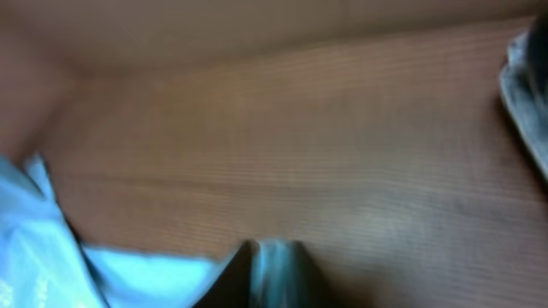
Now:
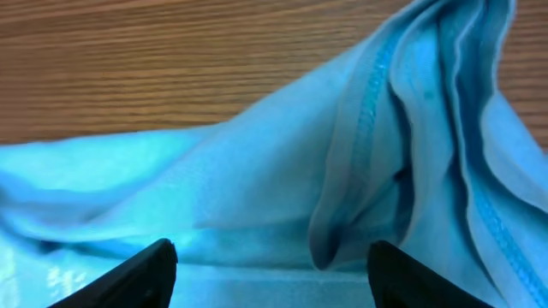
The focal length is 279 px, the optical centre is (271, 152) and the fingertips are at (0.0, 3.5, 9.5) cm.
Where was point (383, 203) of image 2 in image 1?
out of view
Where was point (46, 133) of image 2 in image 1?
[149, 245]
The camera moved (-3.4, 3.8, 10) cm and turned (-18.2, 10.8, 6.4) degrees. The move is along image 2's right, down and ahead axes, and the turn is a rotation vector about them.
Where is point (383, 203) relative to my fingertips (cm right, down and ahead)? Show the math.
In image 1: out of view, so can't triangulate
Depth: about 11.4 cm
Right of the camera = (x - centre x) * depth / focal length = (383 - 271) * 11.4 / 279 = 4.6 cm
Down from the camera = (y - centre y) * depth / focal length = (203 - 152) * 11.4 / 279 = 2.1 cm
Offset = (right, down, depth) - fingertips = (4.6, 2.1, 11.4) - (0.0, 3.5, 9.5) = (4.6, -1.4, 1.9) cm
If I closed now, would that point be between the fingertips? no
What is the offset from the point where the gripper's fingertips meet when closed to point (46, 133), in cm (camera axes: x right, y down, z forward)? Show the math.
In image 1: (149, 245)
Lens distortion: small
Without the rotation = (149, 245) rotated by (18.2, -10.8, -6.4) degrees = (97, 174)
Shift in x = 97 - 46 = 51 px
Pixels from centre = 97 - 271 = -174 px
Depth = (focal length * move right - pixels from centre * move ahead) / shift = (279 * (-3.4) - (-174) * 10) / 51 = (-948.6 - (-1740)) / 51 = 791.4 / 51 = 15.5 cm
Right of the camera: about -12.7 cm
Down from the camera: about -1.1 cm
Offset = (right, down, depth) - fingertips = (-12.7, -1.1, 15.5) - (0.0, 3.5, 9.5) = (-12.7, -4.6, 6.0) cm
If I closed now, would that point be between the fingertips? no
